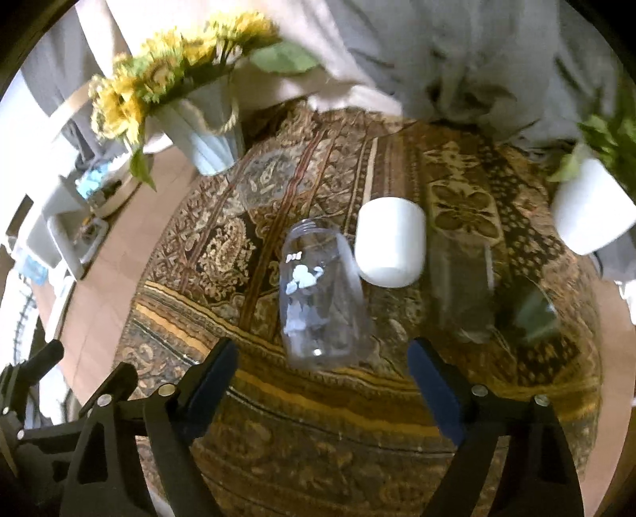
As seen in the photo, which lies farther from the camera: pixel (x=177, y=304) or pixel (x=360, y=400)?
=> Pixel (x=177, y=304)
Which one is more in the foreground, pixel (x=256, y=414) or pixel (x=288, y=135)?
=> Pixel (x=256, y=414)
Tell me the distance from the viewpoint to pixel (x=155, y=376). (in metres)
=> ~0.220 m
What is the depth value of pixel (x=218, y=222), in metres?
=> ~0.313 m
